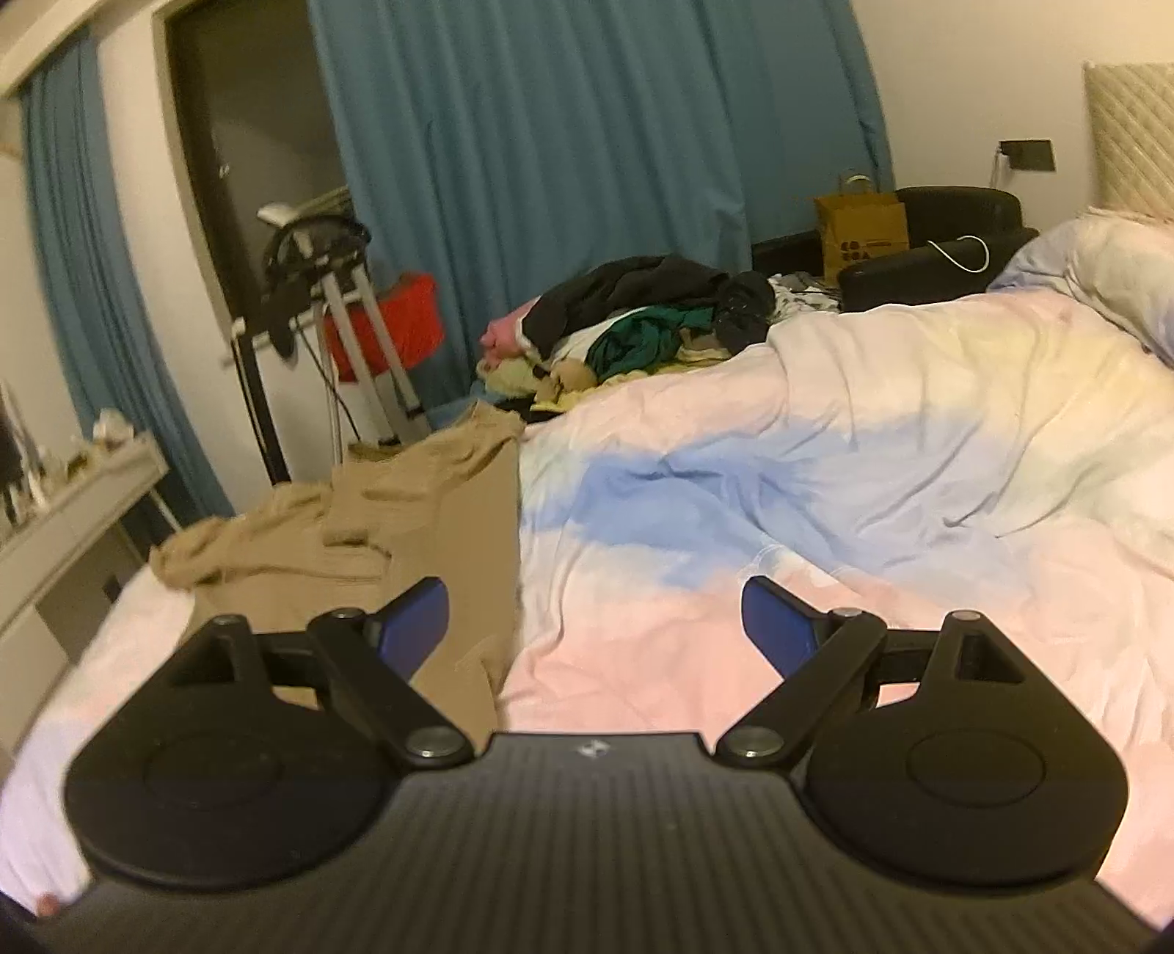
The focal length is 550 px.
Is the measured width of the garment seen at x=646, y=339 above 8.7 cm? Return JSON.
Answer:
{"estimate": true}
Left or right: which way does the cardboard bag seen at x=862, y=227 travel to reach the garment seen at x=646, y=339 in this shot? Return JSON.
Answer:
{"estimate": "left"}
